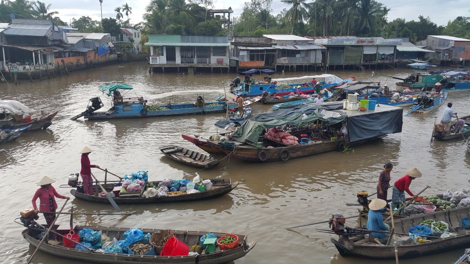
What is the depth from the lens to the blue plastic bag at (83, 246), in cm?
763.7
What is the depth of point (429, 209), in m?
8.730
